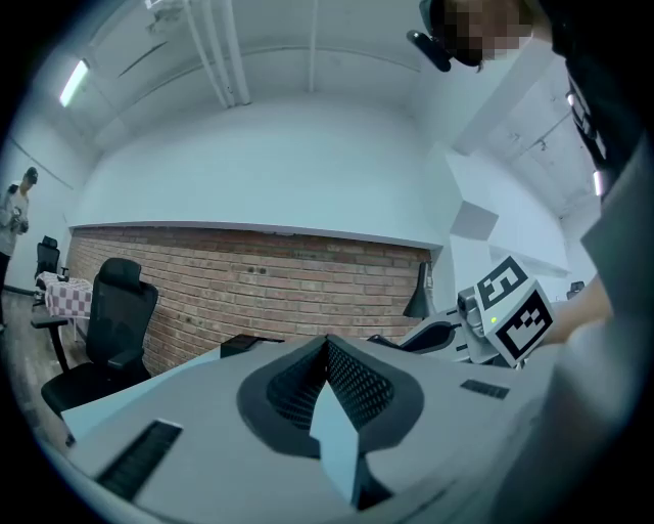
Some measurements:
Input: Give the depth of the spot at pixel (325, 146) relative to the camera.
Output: ~91.1 centimeters
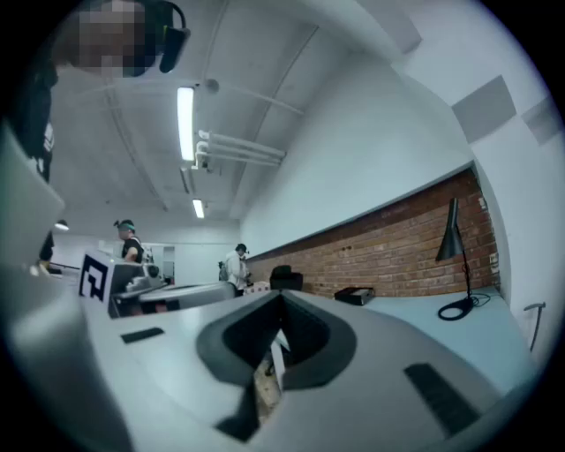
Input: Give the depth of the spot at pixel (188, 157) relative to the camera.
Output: ~168.1 centimeters
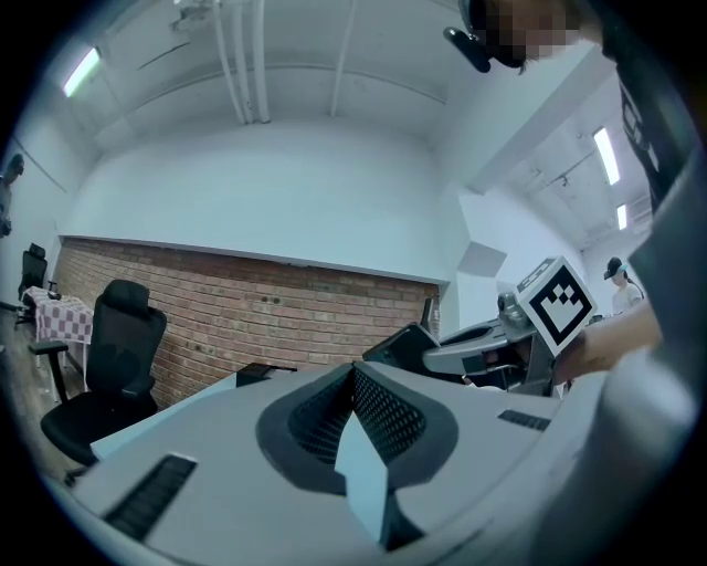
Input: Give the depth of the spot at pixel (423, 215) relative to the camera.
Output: ~111.0 centimeters
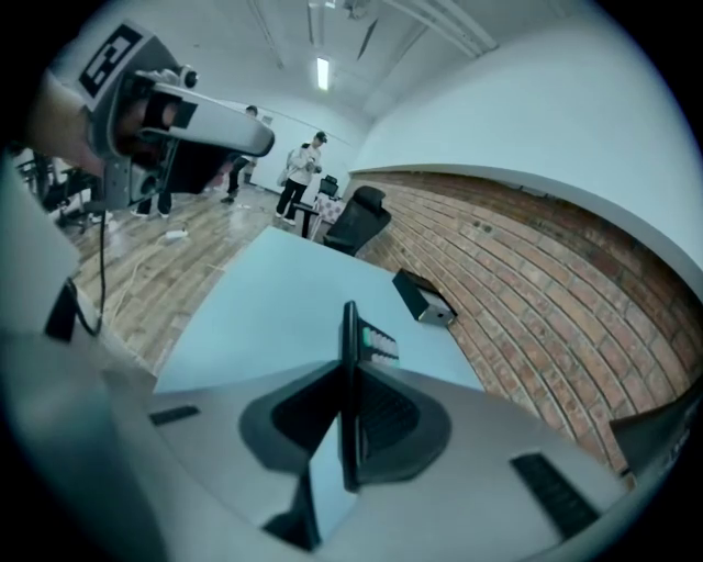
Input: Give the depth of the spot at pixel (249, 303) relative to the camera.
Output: ~30.1 centimeters
